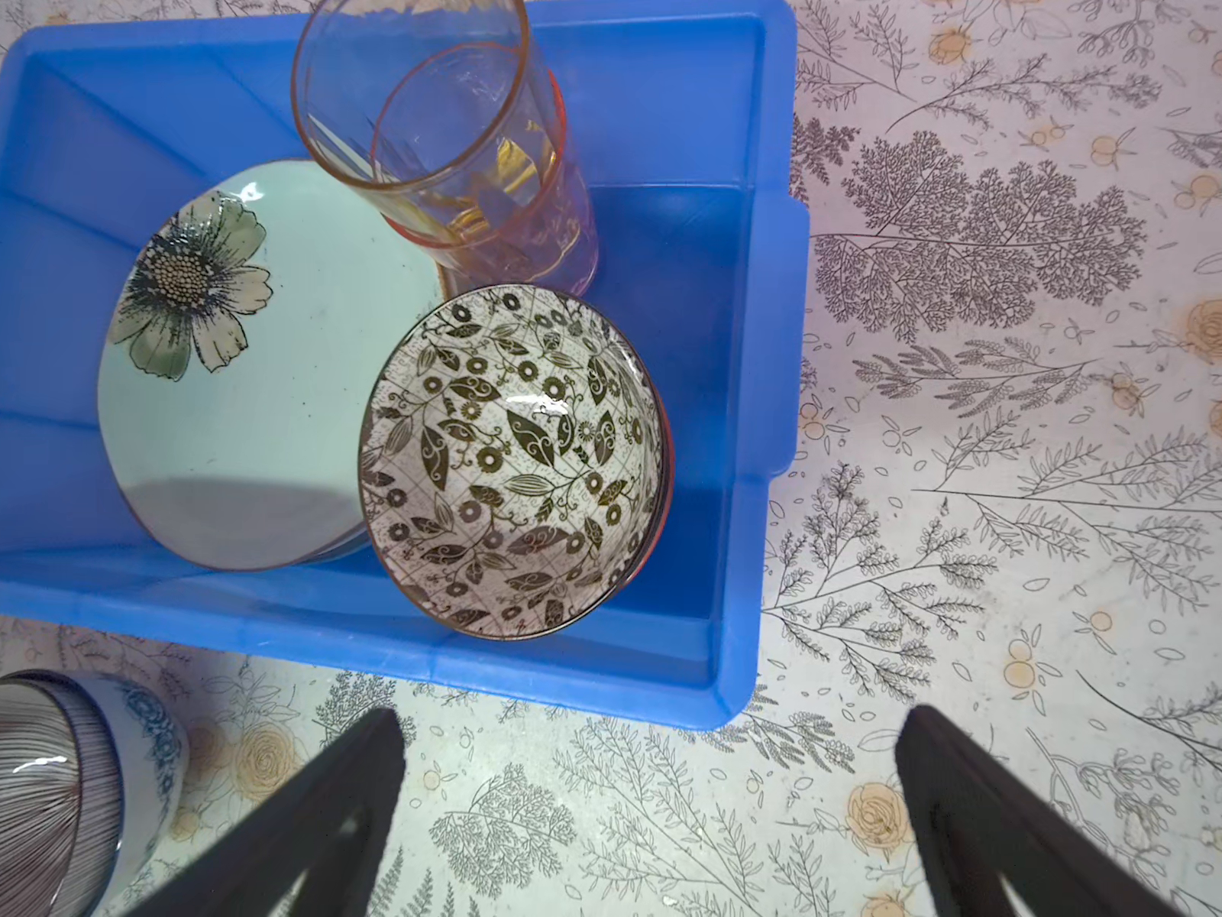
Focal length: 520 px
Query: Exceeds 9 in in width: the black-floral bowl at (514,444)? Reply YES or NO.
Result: NO
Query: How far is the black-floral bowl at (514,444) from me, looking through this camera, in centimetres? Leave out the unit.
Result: 23.2
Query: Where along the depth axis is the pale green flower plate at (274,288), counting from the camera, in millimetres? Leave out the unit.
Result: 282
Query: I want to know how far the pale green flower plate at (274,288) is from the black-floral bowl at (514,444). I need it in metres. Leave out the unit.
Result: 0.172
